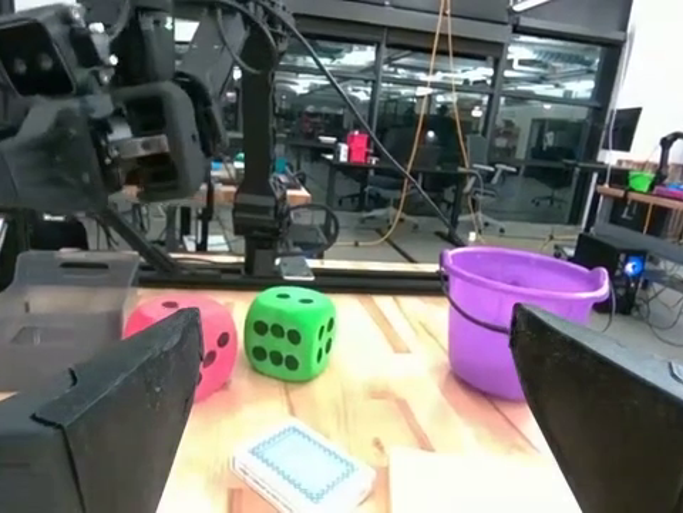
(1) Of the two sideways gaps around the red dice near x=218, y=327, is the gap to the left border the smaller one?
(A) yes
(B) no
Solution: (A)
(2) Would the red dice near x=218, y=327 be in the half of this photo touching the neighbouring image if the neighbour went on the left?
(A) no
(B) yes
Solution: (B)
